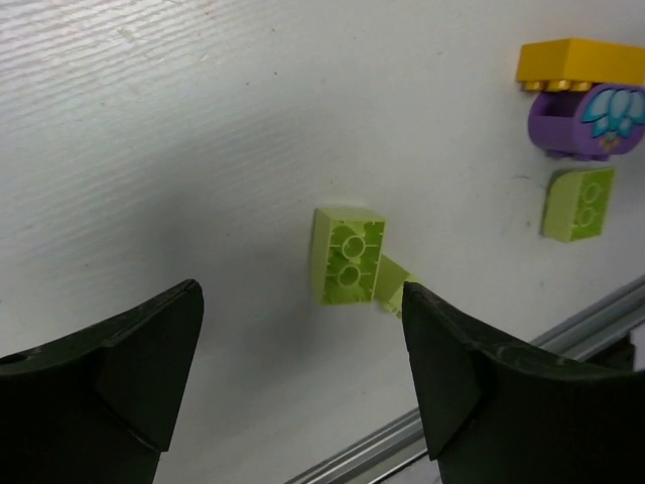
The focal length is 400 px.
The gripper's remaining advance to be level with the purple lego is 11.0 cm.
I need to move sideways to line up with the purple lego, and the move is 16.1 cm right.
